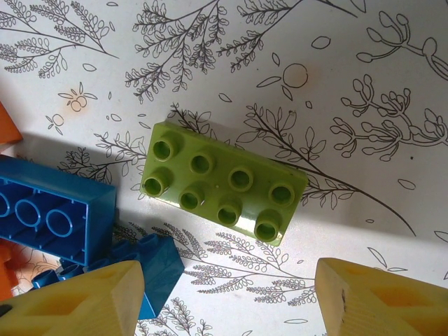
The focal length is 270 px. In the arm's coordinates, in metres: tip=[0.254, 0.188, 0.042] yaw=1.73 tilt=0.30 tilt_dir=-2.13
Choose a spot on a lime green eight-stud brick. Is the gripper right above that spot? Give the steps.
Lime green eight-stud brick: pixel (222, 182)
Spot straight below the gripper: (243, 231)
Gap right in the picture ≈ -0.007 m
Gap up in the picture ≈ 0.025 m
Picture right, in the arm's axes = (cos(yaw), sin(yaw)) = (cos(1.73), sin(1.73)) = (-0.159, 0.987)
Picture up, in the arm's axes = (-sin(yaw), cos(yaw)) = (-0.987, -0.159)
Move = gap right * picture right + gap up * picture up = -0.007 * (-0.159, 0.987) + 0.025 * (-0.987, -0.159) = (-0.024, -0.011) m
New position = tip + move = (0.254, 0.188) + (-0.024, -0.011) = (0.230, 0.177) m
Distance to move = sqrt((-0.024)^2 + (-0.011)^2) = 0.026 m
Lined up (within 0.02 m)? 0.026 >= 0.02, so no
